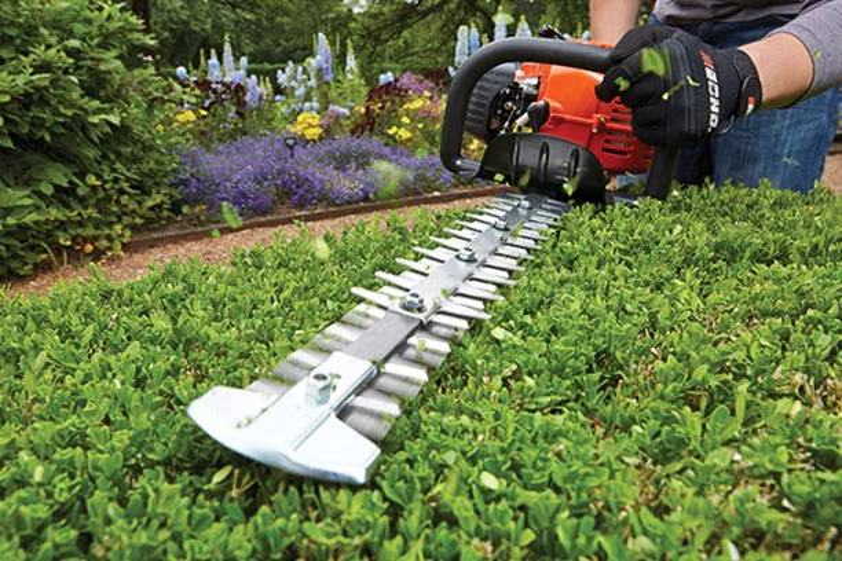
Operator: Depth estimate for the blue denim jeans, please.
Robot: 138.0 cm
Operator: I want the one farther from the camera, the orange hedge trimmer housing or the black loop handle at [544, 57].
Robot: The orange hedge trimmer housing
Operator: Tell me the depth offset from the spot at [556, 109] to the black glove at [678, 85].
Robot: -20.5 cm
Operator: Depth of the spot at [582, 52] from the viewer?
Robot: 95.1 cm
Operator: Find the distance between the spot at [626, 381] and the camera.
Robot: 71.3 cm
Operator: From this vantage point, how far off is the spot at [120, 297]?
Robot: 86.4 cm
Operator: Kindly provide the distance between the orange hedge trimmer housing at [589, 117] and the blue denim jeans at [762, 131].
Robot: 40.9 cm
